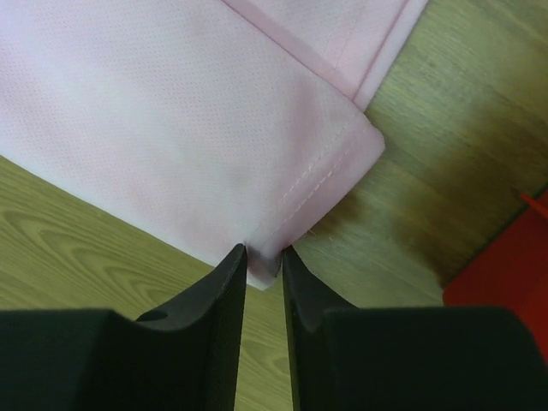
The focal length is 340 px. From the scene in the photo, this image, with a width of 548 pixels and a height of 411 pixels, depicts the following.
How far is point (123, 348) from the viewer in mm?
37

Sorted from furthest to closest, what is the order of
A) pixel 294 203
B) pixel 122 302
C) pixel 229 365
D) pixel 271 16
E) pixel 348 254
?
pixel 122 302
pixel 348 254
pixel 294 203
pixel 271 16
pixel 229 365

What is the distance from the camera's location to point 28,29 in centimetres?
13.0

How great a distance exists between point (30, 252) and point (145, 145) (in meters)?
0.11

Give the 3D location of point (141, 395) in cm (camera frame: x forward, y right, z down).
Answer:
(4.2, -1.7, 2.4)

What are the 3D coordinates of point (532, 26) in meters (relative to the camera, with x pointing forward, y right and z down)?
(0.115, 0.088, -0.062)

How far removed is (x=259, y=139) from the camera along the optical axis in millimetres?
136

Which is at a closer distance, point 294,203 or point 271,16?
point 271,16

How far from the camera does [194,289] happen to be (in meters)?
0.10

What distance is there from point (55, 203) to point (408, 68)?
0.18 metres

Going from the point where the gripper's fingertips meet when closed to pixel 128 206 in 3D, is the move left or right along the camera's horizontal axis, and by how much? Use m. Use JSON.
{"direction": "left", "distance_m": 0.063}

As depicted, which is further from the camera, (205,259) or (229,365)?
(205,259)

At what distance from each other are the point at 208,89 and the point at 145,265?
0.10m

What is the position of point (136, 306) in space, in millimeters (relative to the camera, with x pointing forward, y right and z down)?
(197, -82, 58)

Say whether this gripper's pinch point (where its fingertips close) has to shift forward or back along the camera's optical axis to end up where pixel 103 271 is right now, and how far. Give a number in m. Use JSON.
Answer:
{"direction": "forward", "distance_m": 0.040}

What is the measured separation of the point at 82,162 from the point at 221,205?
66mm

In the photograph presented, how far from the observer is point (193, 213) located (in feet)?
0.51

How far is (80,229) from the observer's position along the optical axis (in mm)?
179

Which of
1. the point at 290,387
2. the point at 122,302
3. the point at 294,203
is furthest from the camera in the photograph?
the point at 122,302

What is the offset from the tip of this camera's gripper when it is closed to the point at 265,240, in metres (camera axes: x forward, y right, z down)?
(0.002, 0.001, -0.005)

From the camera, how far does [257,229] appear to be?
15.3 centimetres

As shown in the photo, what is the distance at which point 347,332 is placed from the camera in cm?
3.2

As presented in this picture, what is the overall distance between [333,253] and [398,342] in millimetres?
133

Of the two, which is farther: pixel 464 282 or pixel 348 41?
pixel 464 282

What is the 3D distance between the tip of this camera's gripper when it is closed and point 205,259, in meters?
0.04

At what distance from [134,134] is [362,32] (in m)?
0.10

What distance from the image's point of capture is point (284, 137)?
134 millimetres
